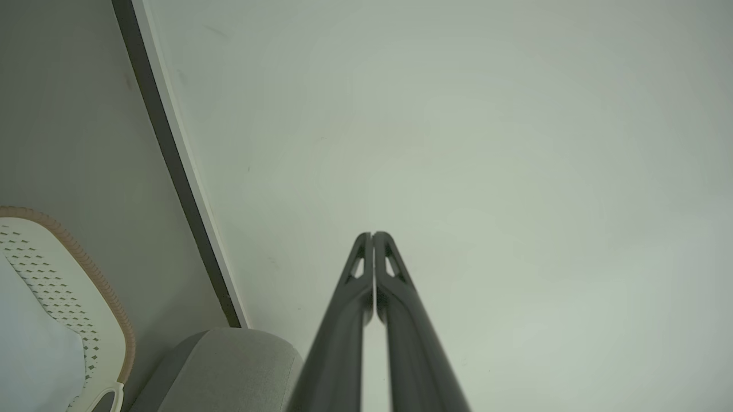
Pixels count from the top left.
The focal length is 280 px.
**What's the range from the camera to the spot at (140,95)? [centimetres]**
Looks like 57.2 centimetres.

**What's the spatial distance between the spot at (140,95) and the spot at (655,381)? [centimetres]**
196.3 centimetres

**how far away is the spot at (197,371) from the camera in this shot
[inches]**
Estimated at 22.3 inches.

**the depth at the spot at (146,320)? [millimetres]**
Roughly 604 millimetres.

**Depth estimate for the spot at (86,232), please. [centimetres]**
It's 46.8 centimetres away.

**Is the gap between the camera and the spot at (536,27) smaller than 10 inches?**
no

